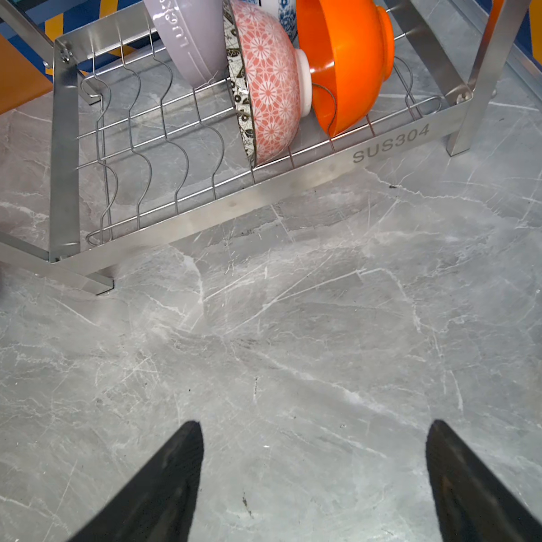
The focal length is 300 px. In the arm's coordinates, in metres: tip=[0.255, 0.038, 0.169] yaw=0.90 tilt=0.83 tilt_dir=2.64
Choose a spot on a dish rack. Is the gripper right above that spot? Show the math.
Dish rack: at (265, 188)
Where the gripper would land: (352, 407)
Error right in the image: about -0.059 m
Error up in the image: about 0.153 m
Image right, in the arm's axes = (cos(yaw), sin(yaw)) = (cos(0.90), sin(0.90)) = (0.622, 0.783)
Image up, in the arm's axes = (-sin(yaw), cos(yaw)) = (-0.783, 0.622)
Move = error right * image right + error up * image up = -0.059 * (0.622, 0.783) + 0.153 * (-0.783, 0.622) = (-0.156, 0.049) m
Target = tip + move = (0.255, 0.038) + (-0.156, 0.049) = (0.099, 0.087) m
Distance to move = sqrt((-0.156)^2 + 0.049^2) = 0.164 m
Lined up (within 0.02 m)? 0.164 >= 0.02, so no
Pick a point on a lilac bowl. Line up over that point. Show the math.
Lilac bowl: at (190, 41)
Where the gripper would land: (352, 407)
Error right in the image: about -0.128 m
Error up in the image: about 0.287 m
Image right, in the arm's axes = (cos(yaw), sin(yaw)) = (cos(0.90), sin(0.90)) = (0.622, 0.783)
Image up, in the arm's axes = (-sin(yaw), cos(yaw)) = (-0.783, 0.622)
Move = error right * image right + error up * image up = -0.128 * (0.622, 0.783) + 0.287 * (-0.783, 0.622) = (-0.304, 0.078) m
Target = tip + move = (0.255, 0.038) + (-0.304, 0.078) = (-0.049, 0.116) m
Distance to move = sqrt((-0.304)^2 + 0.078^2) = 0.314 m
Already lined up (within 0.02 m)? 0.314 >= 0.02, so no
